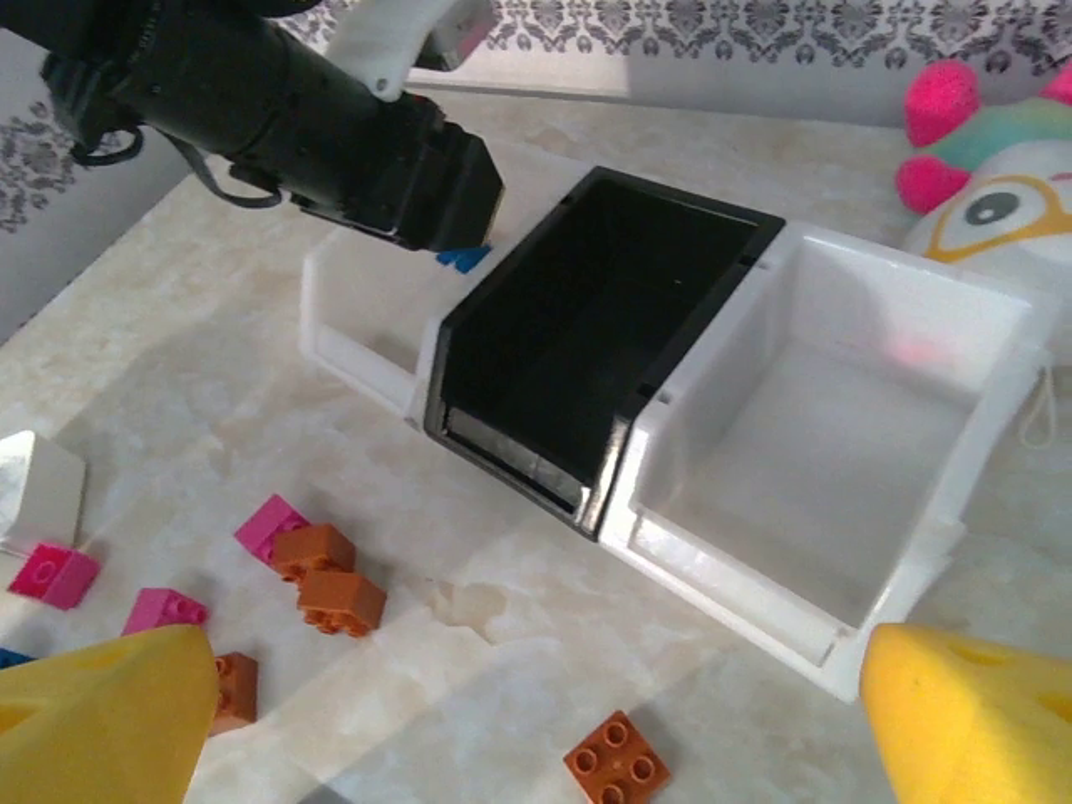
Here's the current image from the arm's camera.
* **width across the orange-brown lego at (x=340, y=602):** 0.029 m
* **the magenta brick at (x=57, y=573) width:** 0.036 m
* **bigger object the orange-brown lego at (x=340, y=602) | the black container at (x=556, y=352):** The black container
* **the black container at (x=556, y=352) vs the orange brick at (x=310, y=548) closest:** The orange brick
